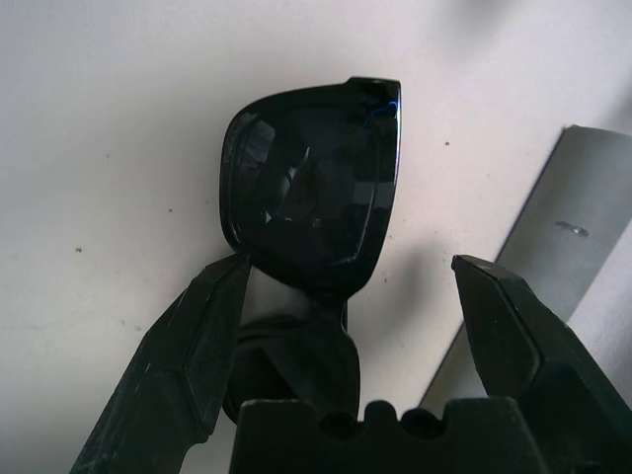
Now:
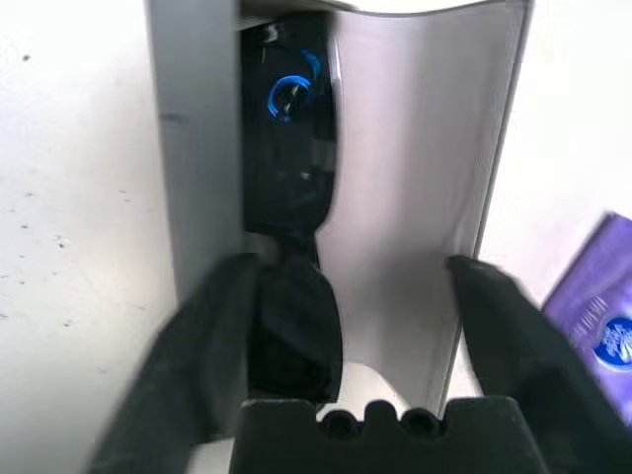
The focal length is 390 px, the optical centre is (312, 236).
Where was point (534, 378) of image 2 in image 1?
on the gripper
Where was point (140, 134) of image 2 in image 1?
[486, 216]
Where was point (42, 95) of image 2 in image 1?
[448, 170]
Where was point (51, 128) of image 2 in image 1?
[438, 194]
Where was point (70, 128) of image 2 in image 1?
[448, 198]
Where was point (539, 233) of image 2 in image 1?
out of view
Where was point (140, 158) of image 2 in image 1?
[476, 233]
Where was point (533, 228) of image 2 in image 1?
out of view
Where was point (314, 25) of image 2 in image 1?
moved
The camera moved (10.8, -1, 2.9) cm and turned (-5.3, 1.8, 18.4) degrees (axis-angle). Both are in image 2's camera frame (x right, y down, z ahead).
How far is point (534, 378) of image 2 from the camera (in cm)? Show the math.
Same point in image 1: it moves with the camera, so can't triangulate
Depth by eye ≈ 8.0 cm
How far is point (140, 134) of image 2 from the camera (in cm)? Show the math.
Same point in image 1: (486, 216)
Lens distortion: small
Without the rotation = (486, 216) rotated by (5.3, -1.8, -18.4) degrees = (453, 128)
Parallax in x = 453 − 140 = 313 px
Pixels from centre = 453 − 312 = 141 px
Depth = (focal length × move right − pixels from centre × move ahead) / parallax = (390 × 10.8 − 141 × 2.9) / 313 = (4212 − 408.9) / 313 = 3803.1 / 313 = 12.2 cm
